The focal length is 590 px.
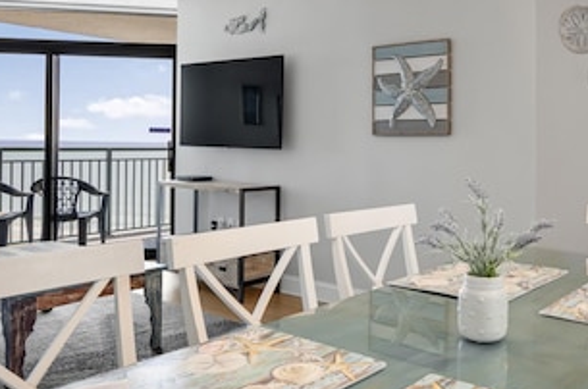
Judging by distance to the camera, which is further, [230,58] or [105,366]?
[230,58]

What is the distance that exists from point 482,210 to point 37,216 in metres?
5.64

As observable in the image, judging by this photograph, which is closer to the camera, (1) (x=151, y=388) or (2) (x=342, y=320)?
(1) (x=151, y=388)

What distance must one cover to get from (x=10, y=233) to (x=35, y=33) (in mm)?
1873

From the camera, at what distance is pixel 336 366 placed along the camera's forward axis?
3.68 ft

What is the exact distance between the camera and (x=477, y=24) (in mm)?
3237

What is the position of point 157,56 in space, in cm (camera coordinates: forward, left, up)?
(592, 127, 135)

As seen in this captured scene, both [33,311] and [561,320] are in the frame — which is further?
[33,311]

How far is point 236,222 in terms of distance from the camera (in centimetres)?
485

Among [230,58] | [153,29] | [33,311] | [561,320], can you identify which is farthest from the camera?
[153,29]

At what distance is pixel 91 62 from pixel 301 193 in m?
2.77

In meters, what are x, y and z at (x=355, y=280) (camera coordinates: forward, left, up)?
(4.08, -0.44, -0.58)

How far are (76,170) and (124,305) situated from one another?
535 cm

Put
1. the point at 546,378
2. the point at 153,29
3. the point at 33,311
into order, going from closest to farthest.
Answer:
the point at 546,378
the point at 33,311
the point at 153,29

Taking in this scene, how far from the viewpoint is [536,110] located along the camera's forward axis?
3.03m

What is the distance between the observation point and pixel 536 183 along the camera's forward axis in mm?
3064

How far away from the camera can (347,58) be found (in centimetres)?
395

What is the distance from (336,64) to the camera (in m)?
4.03

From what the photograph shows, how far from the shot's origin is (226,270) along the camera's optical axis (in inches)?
177

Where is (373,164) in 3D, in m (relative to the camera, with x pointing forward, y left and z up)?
(3.86, -0.54, 0.20)

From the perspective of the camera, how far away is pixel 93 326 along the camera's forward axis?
3.89 meters

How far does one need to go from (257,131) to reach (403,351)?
3498mm

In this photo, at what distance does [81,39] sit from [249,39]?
78.8 inches
